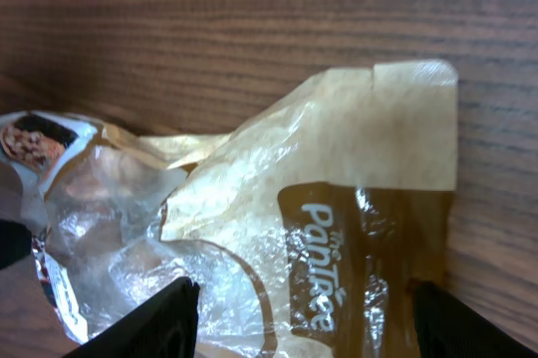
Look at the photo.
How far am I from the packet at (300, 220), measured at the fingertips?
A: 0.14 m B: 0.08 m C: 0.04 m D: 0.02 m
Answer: C: 0.04 m
